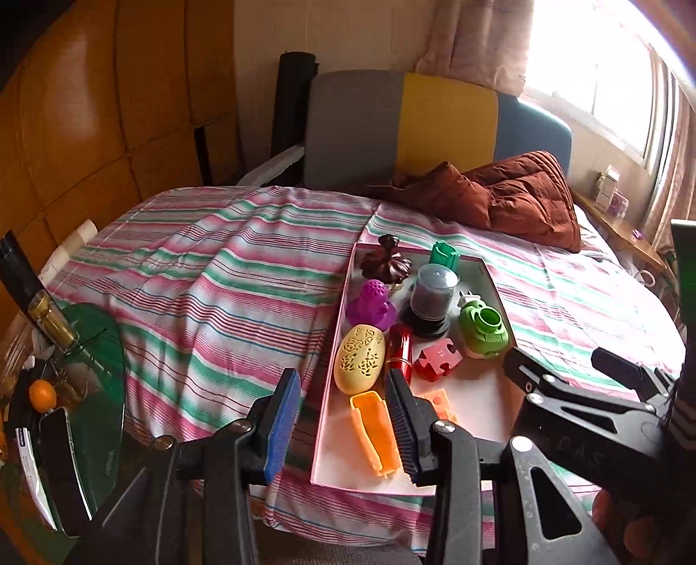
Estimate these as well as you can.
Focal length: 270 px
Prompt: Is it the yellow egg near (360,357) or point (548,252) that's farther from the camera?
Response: Point (548,252).

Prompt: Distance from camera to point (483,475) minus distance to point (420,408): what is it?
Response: -2.9 cm.

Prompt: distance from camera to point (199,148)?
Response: 94.2 cm.

